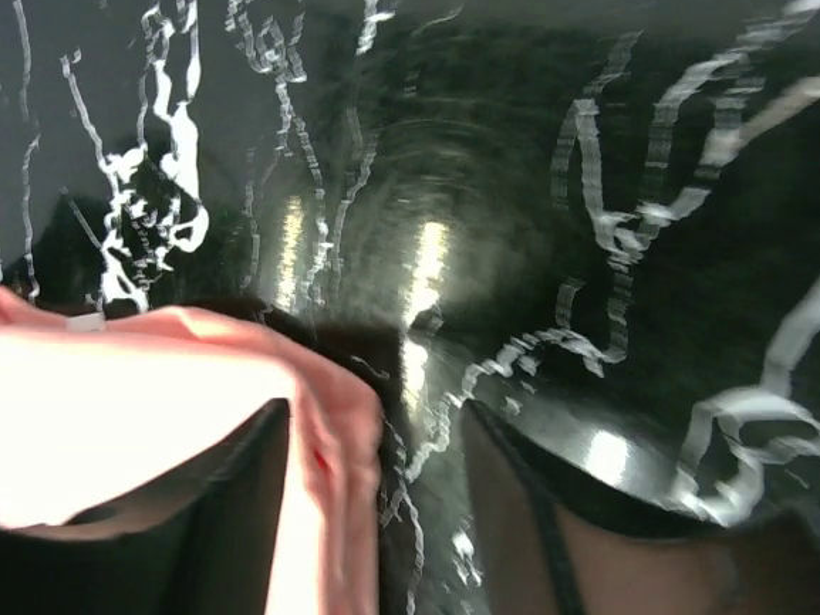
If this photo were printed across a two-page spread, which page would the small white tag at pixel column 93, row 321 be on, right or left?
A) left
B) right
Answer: A) left
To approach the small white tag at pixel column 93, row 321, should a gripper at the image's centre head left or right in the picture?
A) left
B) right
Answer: A) left
